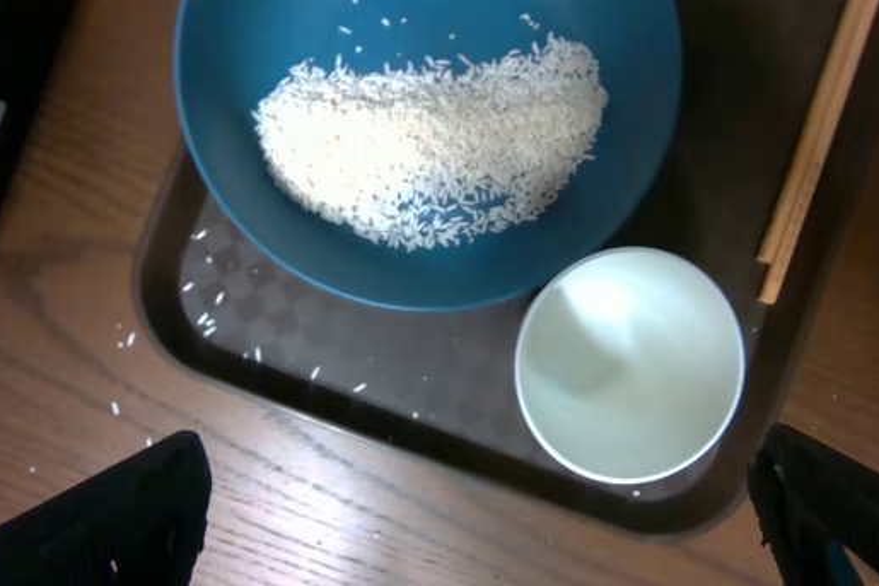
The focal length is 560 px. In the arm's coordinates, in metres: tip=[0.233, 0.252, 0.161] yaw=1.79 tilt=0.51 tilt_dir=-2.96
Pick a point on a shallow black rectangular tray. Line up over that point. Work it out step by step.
Shallow black rectangular tray: pixel (429, 357)
Going straight down, the gripper lands at: (465, 377)
Error right in the picture: about -0.018 m
Error up in the picture: about 0.009 m
Picture right, in the arm's axes = (cos(yaw), sin(yaw)) = (cos(1.79), sin(1.79)) = (-0.217, 0.976)
Picture up, in the arm's axes = (-sin(yaw), cos(yaw)) = (-0.976, -0.217)
Move = error right * picture right + error up * picture up = -0.018 * (-0.217, 0.976) + 0.009 * (-0.976, -0.217) = (-0.005, -0.020) m
Goal = tip + move = (0.233, 0.252) + (-0.005, -0.020) = (0.228, 0.232) m
Distance to move = sqrt((-0.005)^2 + (-0.020)^2) = 0.021 m
Lined up to begin with (within 0.02 m)? 0.021 >= 0.02, so no
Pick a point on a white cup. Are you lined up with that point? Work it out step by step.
White cup: pixel (630, 354)
Going straight down, the gripper lands at: (465, 377)
Error right in the picture: about 0.076 m
Error up in the picture: about 0.012 m
Picture right, in the arm's axes = (cos(yaw), sin(yaw)) = (cos(1.79), sin(1.79)) = (-0.217, 0.976)
Picture up, in the arm's axes = (-sin(yaw), cos(yaw)) = (-0.976, -0.217)
Move = error right * picture right + error up * picture up = 0.076 * (-0.217, 0.976) + 0.012 * (-0.976, -0.217) = (-0.028, 0.072) m
Goal = tip + move = (0.233, 0.252) + (-0.028, 0.072) = (0.205, 0.324) m
Distance to move = sqrt((-0.028)^2 + 0.072^2) = 0.077 m
Lined up (within 0.02 m)? 0.077 >= 0.02, so no
